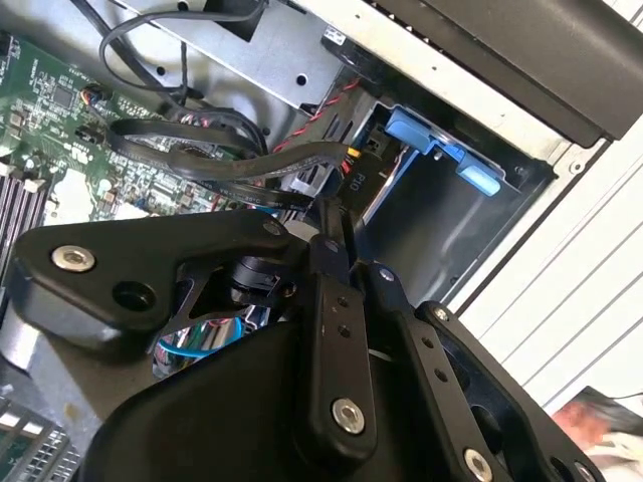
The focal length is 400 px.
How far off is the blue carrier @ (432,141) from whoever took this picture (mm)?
The depth is 153 millimeters.

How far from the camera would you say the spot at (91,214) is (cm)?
Its depth is about 30.9 centimeters.

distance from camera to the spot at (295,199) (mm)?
I'd estimate 162 millimeters.

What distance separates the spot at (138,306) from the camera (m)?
The camera is 0.074 meters from the spot at (138,306).

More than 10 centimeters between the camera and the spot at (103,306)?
no

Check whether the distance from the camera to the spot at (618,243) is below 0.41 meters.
yes

